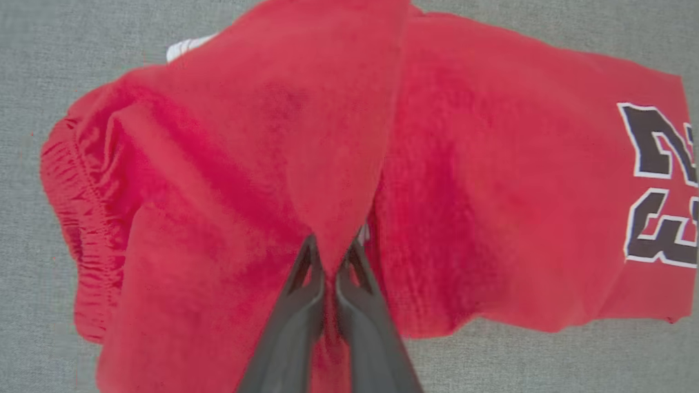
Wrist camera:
measured depth of the surface at (426, 205)	16.2 cm
measured depth of the red numbered cloth at (653, 187)	17.8 cm
measured depth of the surface at (203, 97)	12.5 cm
measured depth of the surface at (262, 134)	12.0 cm
measured depth of the surface at (483, 167)	16.3 cm
measured depth of the surface at (531, 174)	16.7 cm
the surface at (668, 331) distance from lens	20.5 cm
depth reading for the surface at (477, 335)	18.8 cm
